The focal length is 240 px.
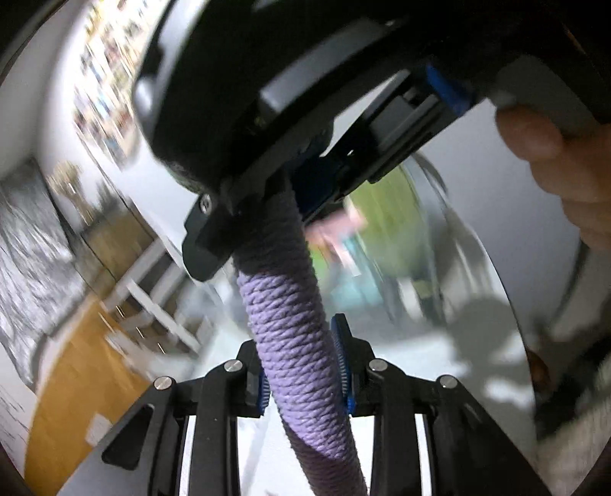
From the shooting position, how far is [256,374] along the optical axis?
0.248 feet

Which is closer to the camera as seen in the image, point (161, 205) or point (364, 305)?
point (364, 305)

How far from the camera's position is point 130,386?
28.40 inches

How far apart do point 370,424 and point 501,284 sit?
0.290 metres

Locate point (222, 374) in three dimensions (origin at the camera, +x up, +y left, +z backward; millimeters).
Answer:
(-39, 28, -71)

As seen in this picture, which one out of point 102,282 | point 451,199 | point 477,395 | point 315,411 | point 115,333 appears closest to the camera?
point 315,411

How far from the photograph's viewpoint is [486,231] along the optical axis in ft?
1.298

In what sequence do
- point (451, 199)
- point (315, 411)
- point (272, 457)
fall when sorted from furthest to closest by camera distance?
point (451, 199) → point (272, 457) → point (315, 411)

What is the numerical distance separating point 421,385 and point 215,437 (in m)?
0.065

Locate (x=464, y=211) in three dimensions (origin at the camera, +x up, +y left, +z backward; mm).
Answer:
(102, -324, -384)

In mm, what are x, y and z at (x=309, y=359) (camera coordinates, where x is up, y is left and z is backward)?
(-30, -2, -68)

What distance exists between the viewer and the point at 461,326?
0.277 metres

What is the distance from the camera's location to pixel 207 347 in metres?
0.603

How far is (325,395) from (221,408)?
3.4cm

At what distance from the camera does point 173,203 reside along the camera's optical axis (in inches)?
20.70

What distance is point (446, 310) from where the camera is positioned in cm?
31.1

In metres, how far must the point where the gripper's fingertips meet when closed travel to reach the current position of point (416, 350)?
0.255

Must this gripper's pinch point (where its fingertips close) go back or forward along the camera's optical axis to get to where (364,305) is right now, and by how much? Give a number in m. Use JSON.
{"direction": "forward", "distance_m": 0.137}

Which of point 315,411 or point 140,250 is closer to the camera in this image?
point 315,411

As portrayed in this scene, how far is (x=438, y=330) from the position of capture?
0.974ft

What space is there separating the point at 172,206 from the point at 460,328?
2.199ft

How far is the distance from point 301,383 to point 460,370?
28.6 cm

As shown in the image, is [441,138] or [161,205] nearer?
[441,138]

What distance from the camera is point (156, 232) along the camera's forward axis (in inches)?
23.69

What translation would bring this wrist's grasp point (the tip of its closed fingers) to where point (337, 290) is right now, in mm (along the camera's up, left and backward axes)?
(1, -40, -143)

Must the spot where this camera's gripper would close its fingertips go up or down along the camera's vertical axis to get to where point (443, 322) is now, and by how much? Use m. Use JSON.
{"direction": "down", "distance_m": 0.057}

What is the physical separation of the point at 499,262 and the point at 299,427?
0.619 meters
